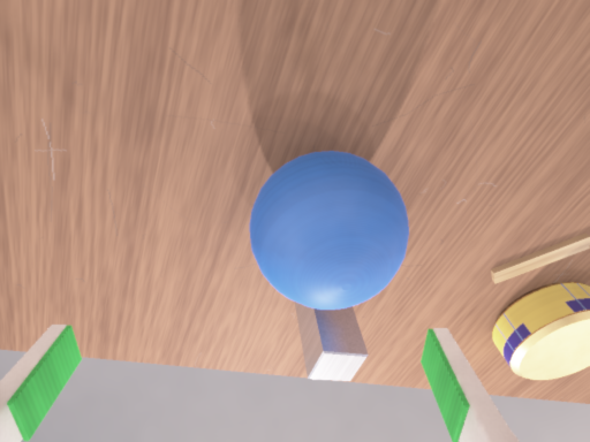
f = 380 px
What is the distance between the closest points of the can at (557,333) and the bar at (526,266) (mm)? 26 millimetres
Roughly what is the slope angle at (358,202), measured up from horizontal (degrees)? 54 degrees
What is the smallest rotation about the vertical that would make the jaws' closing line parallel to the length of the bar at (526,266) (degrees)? 25 degrees
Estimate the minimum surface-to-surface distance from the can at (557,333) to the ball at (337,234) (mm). 159 millimetres
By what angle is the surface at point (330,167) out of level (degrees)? 83 degrees
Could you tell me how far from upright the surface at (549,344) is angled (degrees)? 90 degrees
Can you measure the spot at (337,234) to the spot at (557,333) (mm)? 223 millimetres
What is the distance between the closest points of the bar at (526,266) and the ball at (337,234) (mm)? 119 millimetres
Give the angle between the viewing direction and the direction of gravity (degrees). 38 degrees
